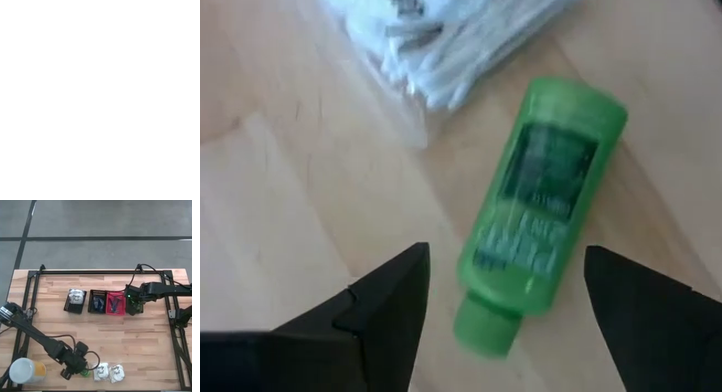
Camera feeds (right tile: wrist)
**I'm trying to aim at the small green bottle at pixel (539, 205) — tell me the sideways and up/down shift. Tell me briefly.**
Approximately 1.1 centimeters right and 1.2 centimeters up.

